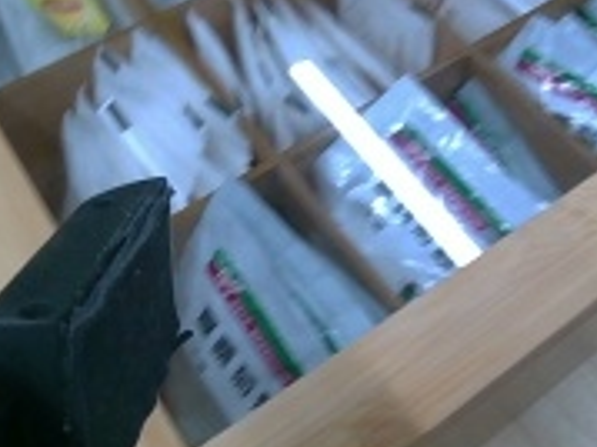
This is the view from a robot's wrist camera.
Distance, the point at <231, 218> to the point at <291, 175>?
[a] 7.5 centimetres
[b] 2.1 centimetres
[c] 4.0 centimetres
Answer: [b]
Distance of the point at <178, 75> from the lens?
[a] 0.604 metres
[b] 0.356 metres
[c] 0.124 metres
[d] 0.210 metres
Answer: [d]
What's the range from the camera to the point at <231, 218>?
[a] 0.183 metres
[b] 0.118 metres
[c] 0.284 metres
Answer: [a]
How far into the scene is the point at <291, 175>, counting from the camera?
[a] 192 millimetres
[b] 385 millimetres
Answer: [a]
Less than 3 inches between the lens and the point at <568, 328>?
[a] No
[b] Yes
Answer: [a]
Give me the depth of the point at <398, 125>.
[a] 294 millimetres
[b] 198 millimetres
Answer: [b]
